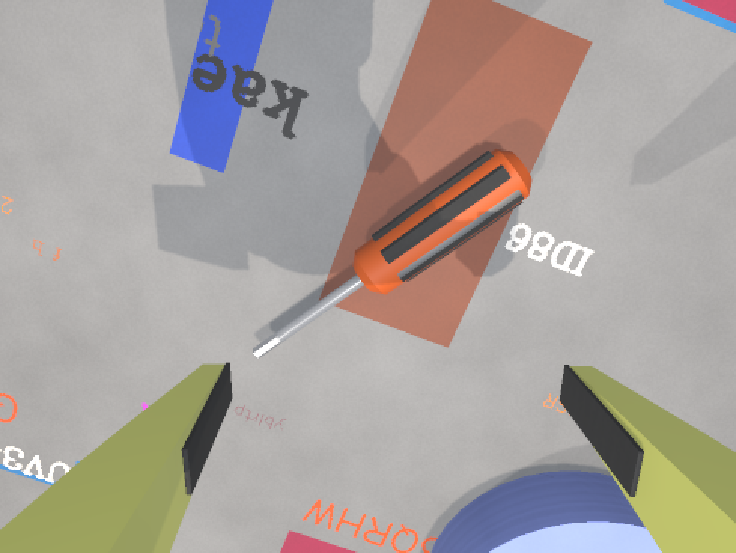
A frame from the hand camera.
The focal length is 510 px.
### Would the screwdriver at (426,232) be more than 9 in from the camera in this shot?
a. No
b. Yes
a. No

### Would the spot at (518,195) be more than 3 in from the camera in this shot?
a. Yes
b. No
a. Yes

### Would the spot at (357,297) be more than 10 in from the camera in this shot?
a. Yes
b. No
b. No

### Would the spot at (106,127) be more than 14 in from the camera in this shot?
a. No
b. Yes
a. No

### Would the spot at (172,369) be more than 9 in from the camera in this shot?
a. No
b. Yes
a. No

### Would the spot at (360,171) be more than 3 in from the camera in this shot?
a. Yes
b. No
a. Yes

